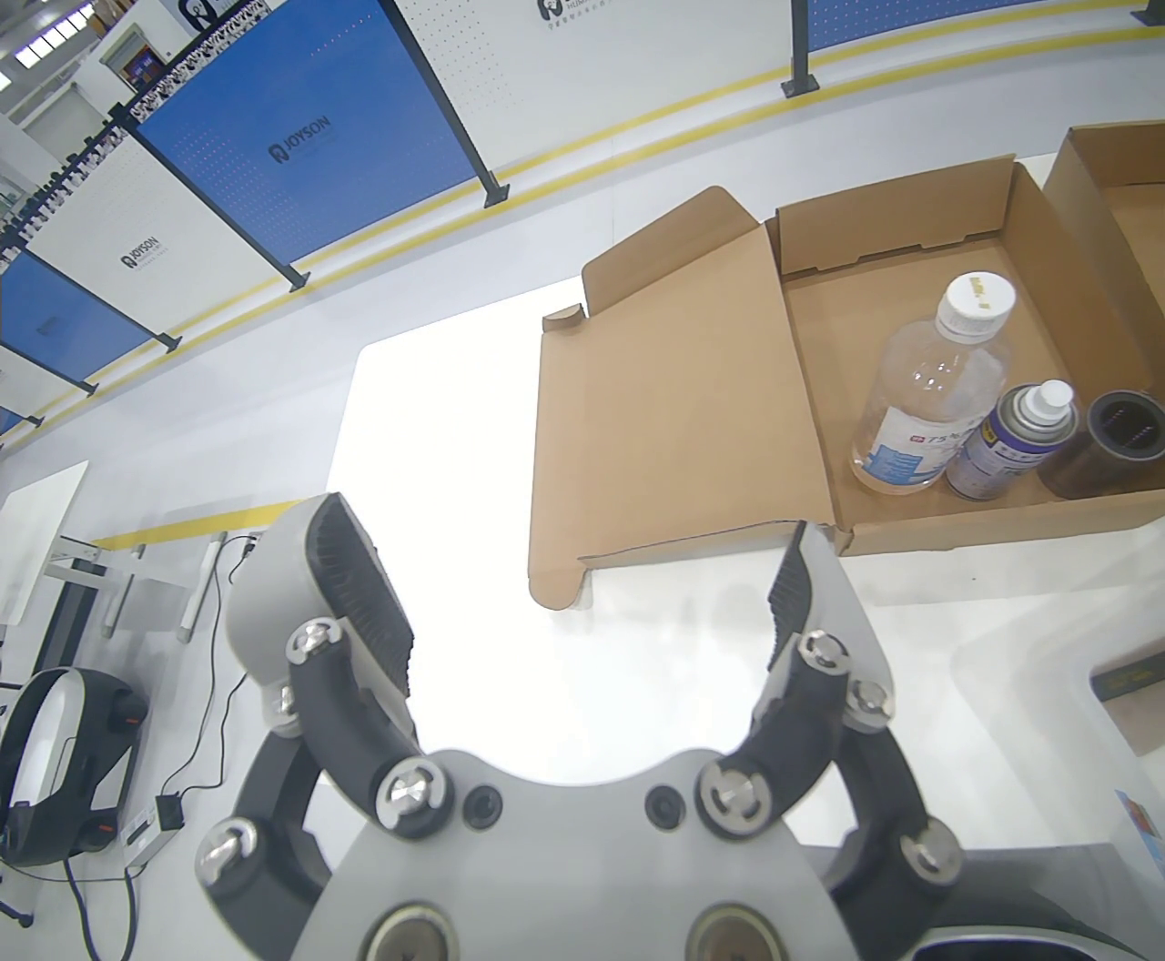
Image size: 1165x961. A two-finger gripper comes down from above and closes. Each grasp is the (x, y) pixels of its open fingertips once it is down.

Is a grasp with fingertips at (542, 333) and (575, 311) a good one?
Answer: No

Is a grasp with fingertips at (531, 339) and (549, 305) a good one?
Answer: No

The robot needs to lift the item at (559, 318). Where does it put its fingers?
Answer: [[564, 339], [565, 301]]

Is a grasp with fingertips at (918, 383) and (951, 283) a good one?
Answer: Yes

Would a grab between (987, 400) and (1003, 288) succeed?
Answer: Yes

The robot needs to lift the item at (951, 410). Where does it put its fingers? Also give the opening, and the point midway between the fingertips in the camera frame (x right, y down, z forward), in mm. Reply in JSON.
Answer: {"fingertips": [[881, 325], [1028, 379]], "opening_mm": 74, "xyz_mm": [196, -78, 217]}

